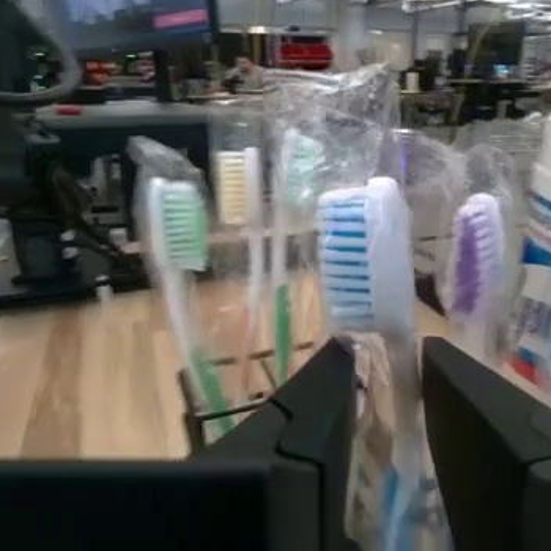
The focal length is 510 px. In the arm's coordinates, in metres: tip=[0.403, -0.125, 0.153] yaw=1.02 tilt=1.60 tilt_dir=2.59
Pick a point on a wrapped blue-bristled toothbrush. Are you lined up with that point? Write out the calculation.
Wrapped blue-bristled toothbrush: at (362, 268)
Going straight down, the gripper lands: below the picture
Gap right in the picture ≈ -0.006 m
Gap up in the picture ≈ -0.009 m, ignoring height (the point only appears above the landing spot because of the viewpoint)
Picture right, in the arm's axes = (cos(yaw), sin(yaw)) = (cos(1.02), sin(1.02)) = (0.523, 0.852)
Picture up, in the arm's axes = (-sin(yaw), cos(yaw)) = (-0.852, 0.523)
Move = gap right · picture right + gap up · picture up = -0.006 · (0.523, 0.852) + (-0.009) · (-0.852, 0.523) = (0.005, -0.010) m
Target = tip + move = (0.403, -0.125) + (0.005, -0.010) = (0.408, -0.135) m
Length of the move = √(0.005² + (-0.010)²) = 0.011 m
Lined up (within 0.02 m)? 0.011 < 0.02, so yes
